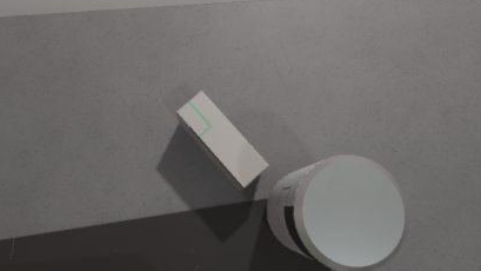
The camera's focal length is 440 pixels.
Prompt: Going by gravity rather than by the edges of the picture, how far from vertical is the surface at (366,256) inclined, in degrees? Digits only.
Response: 90

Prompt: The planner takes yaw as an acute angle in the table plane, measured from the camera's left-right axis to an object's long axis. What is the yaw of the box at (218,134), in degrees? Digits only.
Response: 48

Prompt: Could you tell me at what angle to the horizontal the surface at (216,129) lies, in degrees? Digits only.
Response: 0

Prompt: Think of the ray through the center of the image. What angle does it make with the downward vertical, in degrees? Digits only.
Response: 10

